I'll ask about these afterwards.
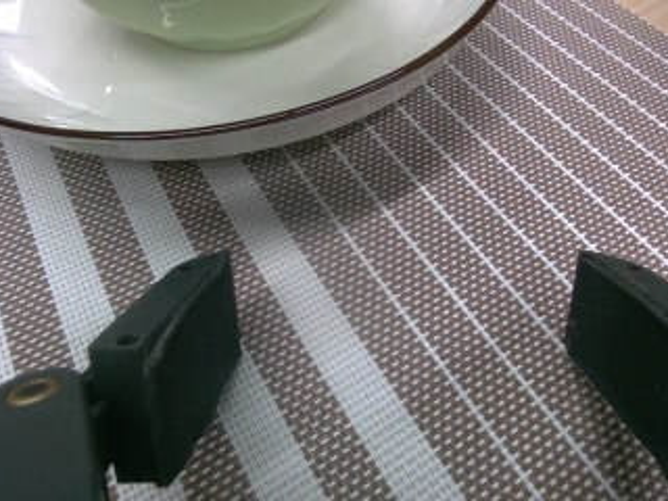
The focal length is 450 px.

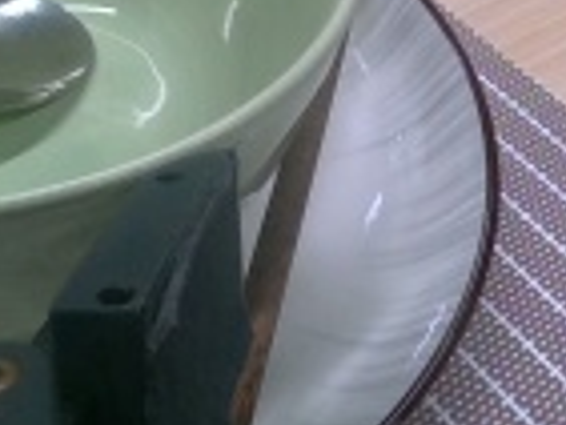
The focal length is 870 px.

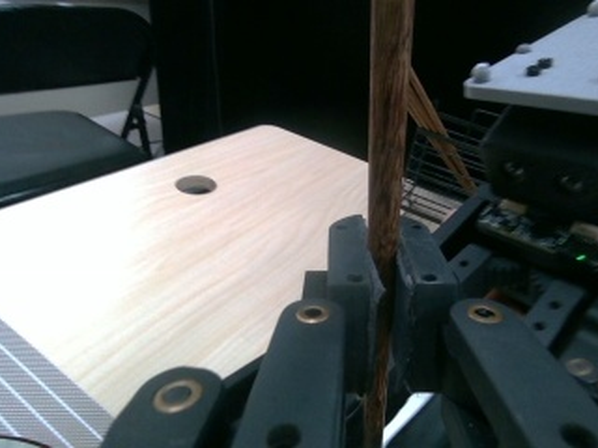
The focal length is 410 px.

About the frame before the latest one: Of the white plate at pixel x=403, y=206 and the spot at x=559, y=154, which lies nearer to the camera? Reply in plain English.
The white plate at pixel x=403, y=206 sits closer.
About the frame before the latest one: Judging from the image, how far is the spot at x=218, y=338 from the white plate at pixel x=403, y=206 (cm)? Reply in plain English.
Around 10 cm.
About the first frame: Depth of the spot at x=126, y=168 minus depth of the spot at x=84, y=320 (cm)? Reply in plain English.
Around 2 cm deeper.
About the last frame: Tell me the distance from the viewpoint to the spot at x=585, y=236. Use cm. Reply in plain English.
Approximately 14 cm.
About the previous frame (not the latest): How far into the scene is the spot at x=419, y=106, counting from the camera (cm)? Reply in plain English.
It's 19 cm away.
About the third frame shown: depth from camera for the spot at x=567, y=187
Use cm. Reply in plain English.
It's about 13 cm away.
